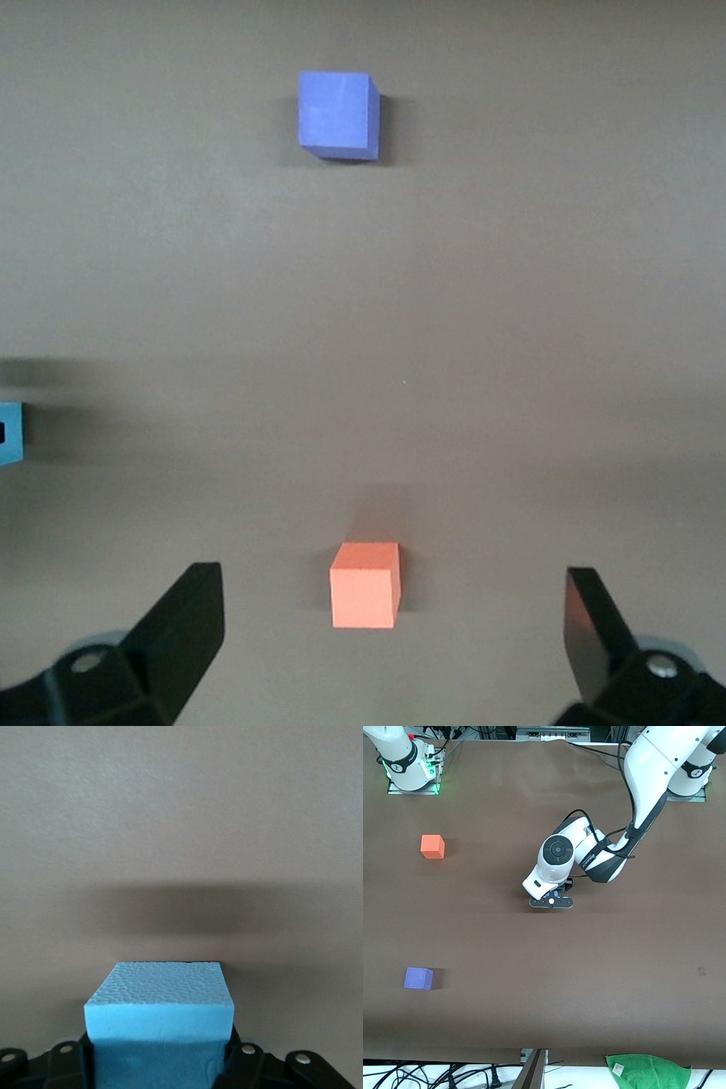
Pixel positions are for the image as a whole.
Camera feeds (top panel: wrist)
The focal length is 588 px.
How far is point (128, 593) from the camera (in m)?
0.653
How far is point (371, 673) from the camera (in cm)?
65.5
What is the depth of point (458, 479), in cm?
61.1
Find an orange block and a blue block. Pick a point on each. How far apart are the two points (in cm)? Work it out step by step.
Orange block: at (364, 584), depth ≈ 57.1 cm
Blue block: at (14, 430), depth ≈ 59.4 cm
Difference in the image plane ≈ 39.2 cm
Depth difference = 59.4 − 57.1 = 2.3 cm
Distance = √(difference in the image plane² + depth difference²) = √(39.2² + 2.3²) = 39.3 cm
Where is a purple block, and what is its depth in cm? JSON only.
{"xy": [338, 116], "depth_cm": 49.5}
